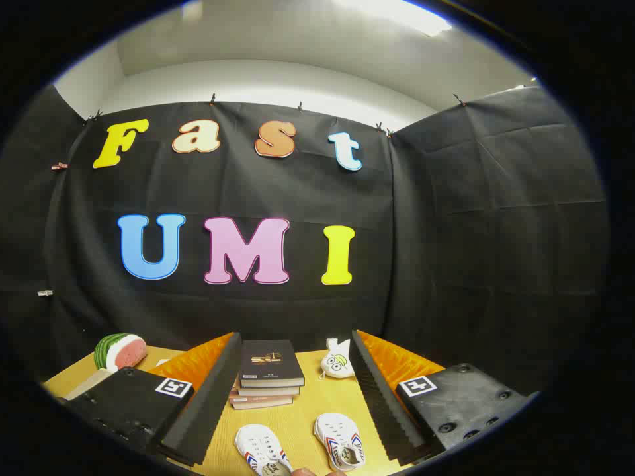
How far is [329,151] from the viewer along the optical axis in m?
1.063

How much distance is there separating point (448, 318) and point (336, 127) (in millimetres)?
1280

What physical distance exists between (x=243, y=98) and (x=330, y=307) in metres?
1.379

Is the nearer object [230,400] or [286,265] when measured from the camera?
[230,400]

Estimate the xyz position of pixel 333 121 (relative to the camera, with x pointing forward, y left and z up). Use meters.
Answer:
(1.102, -0.106, 0.786)

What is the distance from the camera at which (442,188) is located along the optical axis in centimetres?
93.2

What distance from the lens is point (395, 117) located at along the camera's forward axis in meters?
1.310

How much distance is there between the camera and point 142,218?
715mm

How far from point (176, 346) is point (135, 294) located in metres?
0.326

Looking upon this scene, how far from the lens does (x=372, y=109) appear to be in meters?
1.248

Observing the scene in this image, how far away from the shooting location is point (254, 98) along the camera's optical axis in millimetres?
965

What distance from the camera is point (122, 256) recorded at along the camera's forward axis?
66.9 cm

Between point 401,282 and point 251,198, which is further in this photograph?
point 401,282

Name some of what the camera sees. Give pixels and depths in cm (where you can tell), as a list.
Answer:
- white plush toy (337, 362): 56.6 cm
- watermelon-slice toy (120, 351)
- wooden table (307, 410)

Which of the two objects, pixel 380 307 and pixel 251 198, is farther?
pixel 380 307

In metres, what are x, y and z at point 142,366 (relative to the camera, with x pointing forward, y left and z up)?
(0.434, 0.609, -0.521)

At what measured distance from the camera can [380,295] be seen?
3.555 feet

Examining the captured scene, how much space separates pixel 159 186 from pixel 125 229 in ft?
0.898
